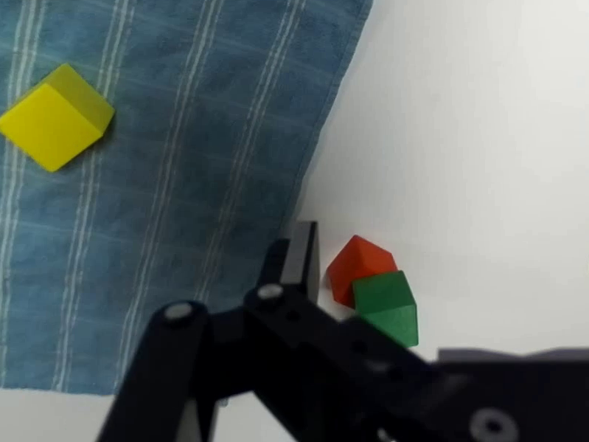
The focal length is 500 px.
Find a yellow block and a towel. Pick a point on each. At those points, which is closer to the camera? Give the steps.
Yellow block: pixel (53, 122), depth ~ 35.1 cm
Towel: pixel (198, 94), depth ~ 40.5 cm
Comparison: 35.1 < 40.5
Closer: yellow block
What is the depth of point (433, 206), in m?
0.510
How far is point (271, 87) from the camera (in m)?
0.414
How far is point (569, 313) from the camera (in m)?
0.623
